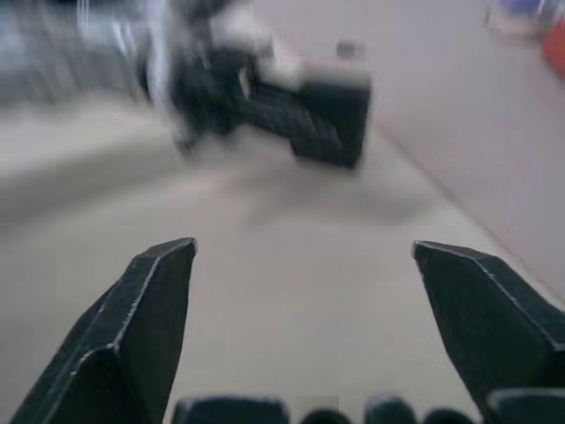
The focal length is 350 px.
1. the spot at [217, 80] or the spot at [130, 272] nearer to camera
spot at [130, 272]
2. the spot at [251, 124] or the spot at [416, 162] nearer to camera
spot at [251, 124]
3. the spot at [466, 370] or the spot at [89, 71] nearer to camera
spot at [466, 370]
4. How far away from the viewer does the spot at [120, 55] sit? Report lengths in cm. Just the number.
21.2
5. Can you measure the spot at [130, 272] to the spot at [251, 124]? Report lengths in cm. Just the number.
14.6
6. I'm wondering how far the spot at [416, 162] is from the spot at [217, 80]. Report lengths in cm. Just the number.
17.2
